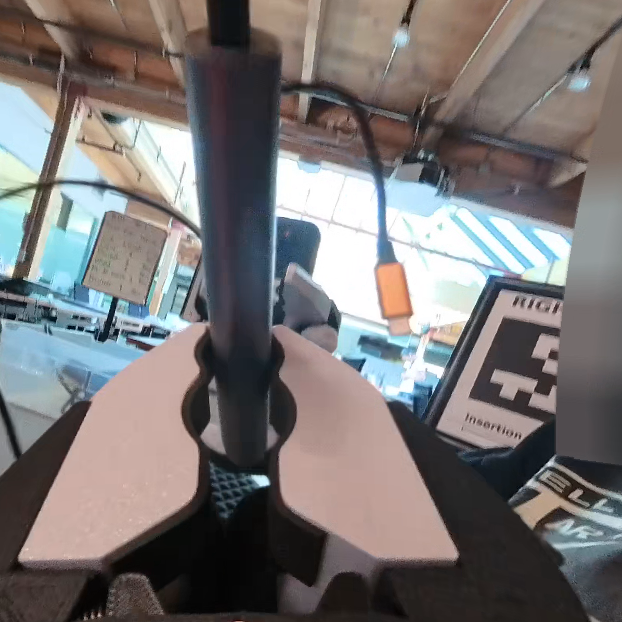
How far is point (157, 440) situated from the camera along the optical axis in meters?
0.077

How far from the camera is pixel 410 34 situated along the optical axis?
3558mm

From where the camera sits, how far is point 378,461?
79 millimetres

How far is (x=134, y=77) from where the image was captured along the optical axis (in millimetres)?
4519

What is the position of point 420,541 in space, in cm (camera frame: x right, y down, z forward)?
(1.7, 3.6, 6.5)

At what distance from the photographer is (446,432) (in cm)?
66.7

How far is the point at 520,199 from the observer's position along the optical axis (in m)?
4.571

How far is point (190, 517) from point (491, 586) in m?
0.045

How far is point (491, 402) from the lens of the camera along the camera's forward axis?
0.668m

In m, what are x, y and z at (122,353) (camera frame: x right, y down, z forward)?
(-0.329, 0.076, 0.682)

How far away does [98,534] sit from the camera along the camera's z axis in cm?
5.8

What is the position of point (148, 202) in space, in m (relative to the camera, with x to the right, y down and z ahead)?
(-0.367, -0.238, 0.922)

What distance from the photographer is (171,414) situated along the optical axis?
8.4cm
